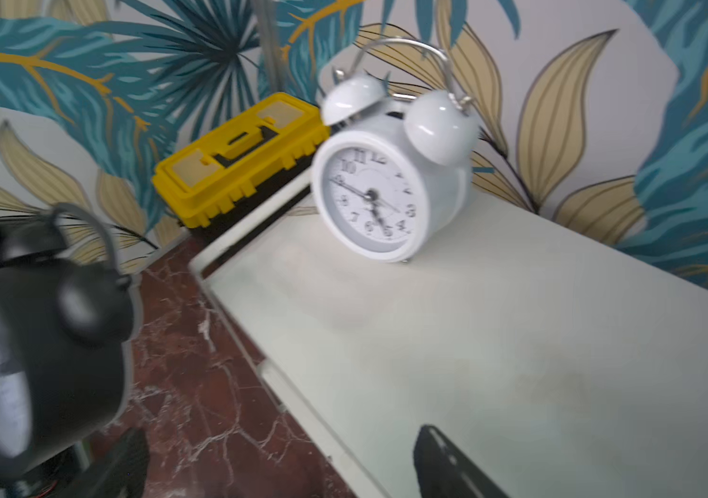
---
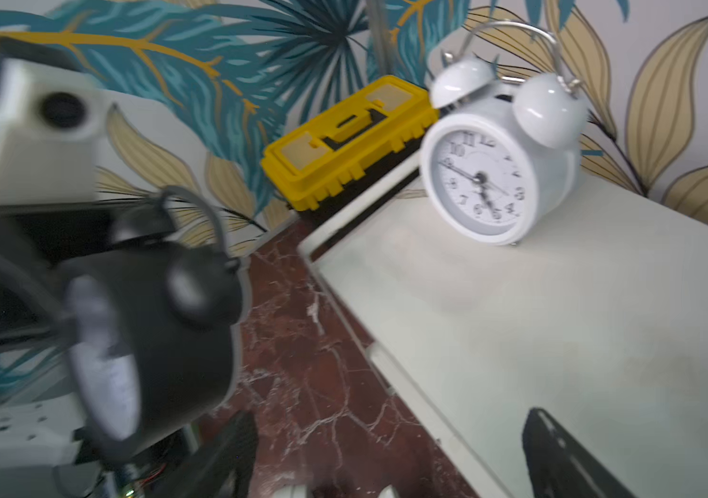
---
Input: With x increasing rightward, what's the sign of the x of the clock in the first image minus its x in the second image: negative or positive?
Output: negative
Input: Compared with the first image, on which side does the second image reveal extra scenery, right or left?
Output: left
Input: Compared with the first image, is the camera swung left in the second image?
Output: yes
